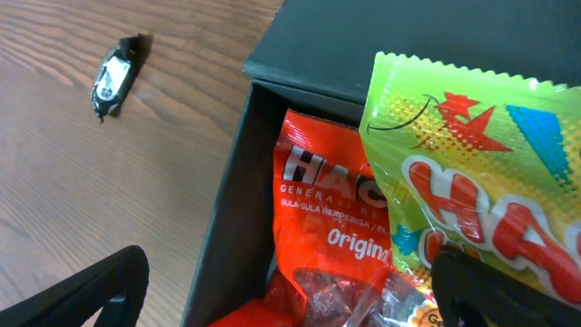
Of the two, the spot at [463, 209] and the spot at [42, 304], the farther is the spot at [463, 209].
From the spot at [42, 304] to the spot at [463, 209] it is 10.4 centimetres.
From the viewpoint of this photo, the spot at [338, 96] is 10.5 centimetres away.
